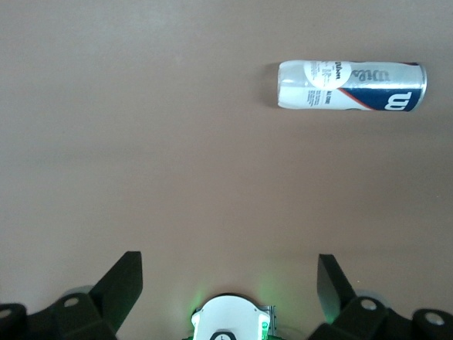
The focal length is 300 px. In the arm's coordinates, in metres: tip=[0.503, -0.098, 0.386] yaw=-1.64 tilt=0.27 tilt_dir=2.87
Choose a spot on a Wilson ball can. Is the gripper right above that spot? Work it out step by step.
Wilson ball can: at (351, 87)
Where the gripper would land: (255, 116)
Offset right in the image ≈ 0.143 m
Offset up in the image ≈ 0.059 m
Image right, in the arm's axes = (cos(yaw), sin(yaw)) = (cos(-1.64), sin(-1.64)) = (-0.069, -0.998)
Image up, in the arm's axes = (-sin(yaw), cos(yaw)) = (0.998, -0.069)
Move = offset right · image right + offset up · image up = 0.143 · (-0.069, -0.998) + 0.059 · (0.998, -0.069) = (0.049, -0.147) m
Target = tip + move = (0.503, -0.098) + (0.049, -0.147) = (0.552, -0.245) m
Distance to move = √(0.049² + (-0.147)²) = 0.155 m
Lined up (within 0.02 m)? 0.155 ≥ 0.02, so no
